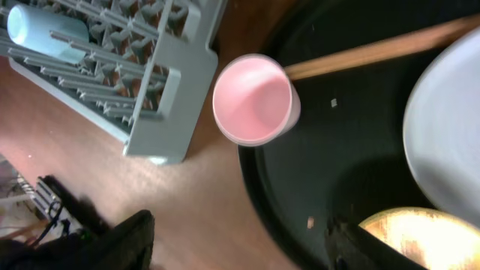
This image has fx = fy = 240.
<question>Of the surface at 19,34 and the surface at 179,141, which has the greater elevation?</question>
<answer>surface at 19,34</answer>
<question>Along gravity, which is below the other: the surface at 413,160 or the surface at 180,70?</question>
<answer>surface at 413,160</answer>
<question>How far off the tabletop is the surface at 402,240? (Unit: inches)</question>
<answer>0.7</answer>
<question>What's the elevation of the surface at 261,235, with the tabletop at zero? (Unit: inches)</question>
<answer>0.0</answer>
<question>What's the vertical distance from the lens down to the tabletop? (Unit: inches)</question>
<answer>11.3</answer>
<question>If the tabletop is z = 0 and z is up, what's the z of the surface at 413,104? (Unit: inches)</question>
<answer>0.8</answer>
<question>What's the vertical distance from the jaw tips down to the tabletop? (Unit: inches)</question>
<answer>8.0</answer>
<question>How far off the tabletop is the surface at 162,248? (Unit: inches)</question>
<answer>0.0</answer>
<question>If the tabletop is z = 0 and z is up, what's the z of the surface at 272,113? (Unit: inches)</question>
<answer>2.1</answer>
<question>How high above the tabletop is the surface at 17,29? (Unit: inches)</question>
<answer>4.3</answer>
